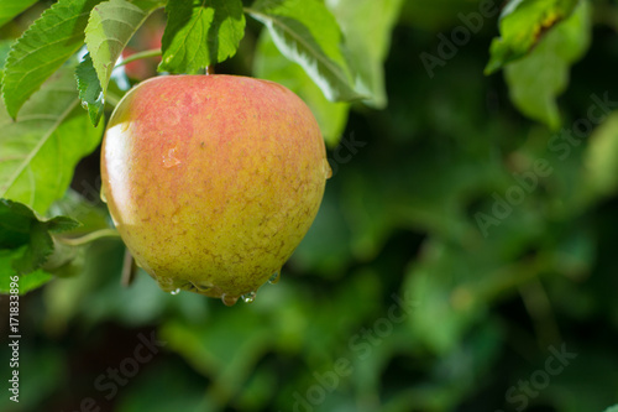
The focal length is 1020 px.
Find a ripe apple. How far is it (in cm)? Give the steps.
Pixel: (213, 181)
Opposite edges: (163, 77), (260, 285)
Apparent span = sqrt((260 - 163)**2 + (285 - 77)**2) = 230 px
True span ~ 7.6 cm
Distance = focal length * true span / apparent span = 1020 * 7.6 / 230 = 33.7 cm
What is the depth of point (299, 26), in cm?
37.7
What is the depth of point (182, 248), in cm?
33.9
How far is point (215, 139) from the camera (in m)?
0.333
